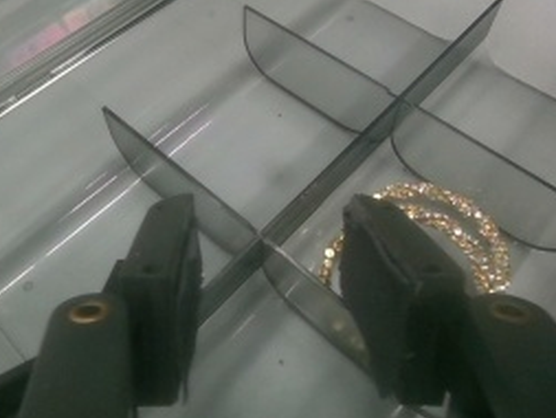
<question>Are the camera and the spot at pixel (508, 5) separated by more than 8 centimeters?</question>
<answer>Yep.</answer>
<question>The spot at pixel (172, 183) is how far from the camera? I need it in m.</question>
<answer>0.129 meters.</answer>
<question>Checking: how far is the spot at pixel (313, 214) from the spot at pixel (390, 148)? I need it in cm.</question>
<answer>3.6 centimeters.</answer>
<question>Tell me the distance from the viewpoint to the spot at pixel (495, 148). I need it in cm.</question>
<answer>16.4 centimeters.</answer>
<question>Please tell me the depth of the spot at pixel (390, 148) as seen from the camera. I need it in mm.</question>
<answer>157 millimeters.</answer>
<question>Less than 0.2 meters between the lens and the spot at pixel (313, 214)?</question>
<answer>Yep.</answer>
